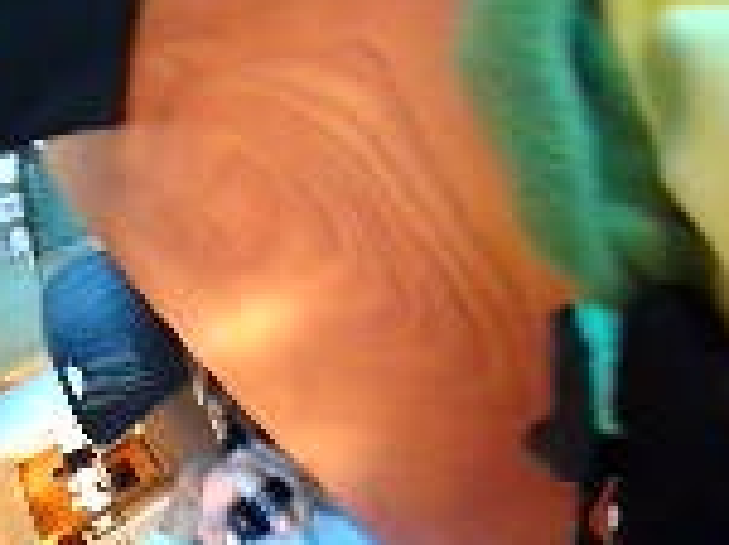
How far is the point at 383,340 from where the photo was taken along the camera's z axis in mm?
112

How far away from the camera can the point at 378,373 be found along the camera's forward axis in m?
0.116

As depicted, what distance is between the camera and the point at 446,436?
103mm

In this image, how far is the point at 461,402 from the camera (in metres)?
0.098

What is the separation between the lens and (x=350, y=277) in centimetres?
11.6

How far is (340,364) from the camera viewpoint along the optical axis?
0.419 ft

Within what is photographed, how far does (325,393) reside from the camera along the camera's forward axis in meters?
0.136
